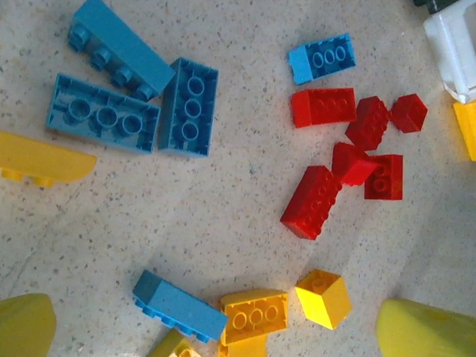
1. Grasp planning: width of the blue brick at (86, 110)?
Approx. 0.031 meters
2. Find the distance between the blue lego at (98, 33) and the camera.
Approx. 0.186 meters
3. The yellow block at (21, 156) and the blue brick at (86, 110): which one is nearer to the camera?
The yellow block
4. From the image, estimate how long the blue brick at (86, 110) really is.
Approx. 0.064 meters
